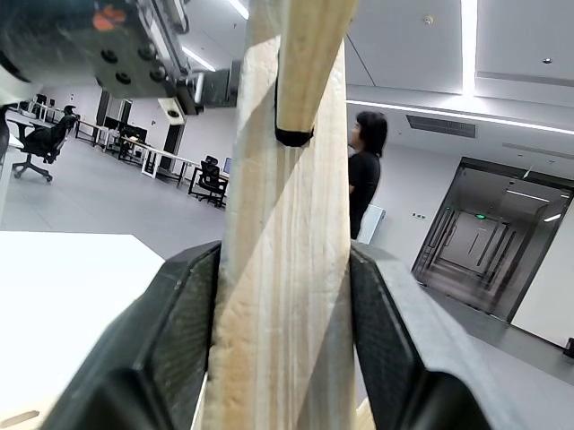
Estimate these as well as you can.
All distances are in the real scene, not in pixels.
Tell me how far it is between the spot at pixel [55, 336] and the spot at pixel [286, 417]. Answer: About 45.0 centimetres.
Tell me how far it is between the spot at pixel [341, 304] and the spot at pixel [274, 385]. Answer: About 3.0 centimetres.
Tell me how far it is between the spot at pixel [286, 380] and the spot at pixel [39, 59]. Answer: About 18.8 centimetres.
